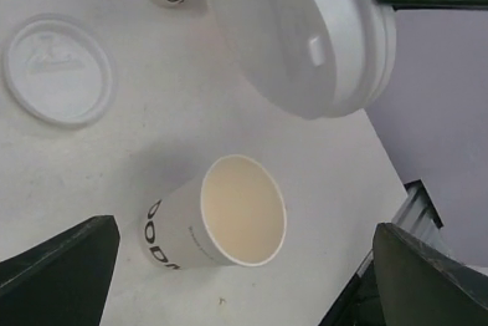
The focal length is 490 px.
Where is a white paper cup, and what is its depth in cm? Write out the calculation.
Position in the image: (225, 218)
Edges: (146, 213), (285, 209)
Apparent size = sqrt((285 - 146)^2 + (213 - 209)^2) = 139 px
True size: about 11.8 cm
Distance = focal length * true size / apparent size = 490 * 11.8 / 139 = 41.6 cm
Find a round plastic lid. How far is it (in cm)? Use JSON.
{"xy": [56, 65], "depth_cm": 40.6}
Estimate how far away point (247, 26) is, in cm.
18.0
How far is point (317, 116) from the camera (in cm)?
18.5
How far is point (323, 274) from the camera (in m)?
0.59
